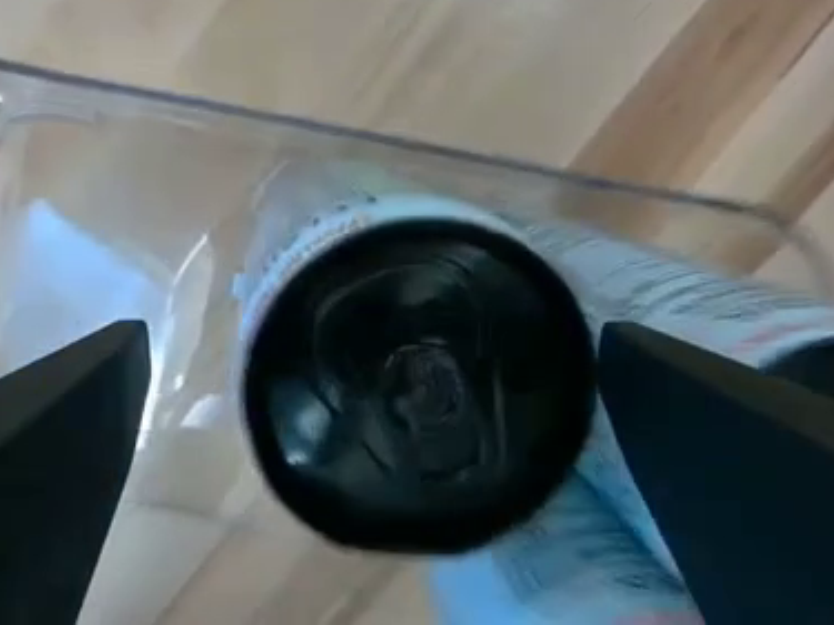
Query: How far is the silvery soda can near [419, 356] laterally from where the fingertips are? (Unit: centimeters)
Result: 0.5 centimetres to the right
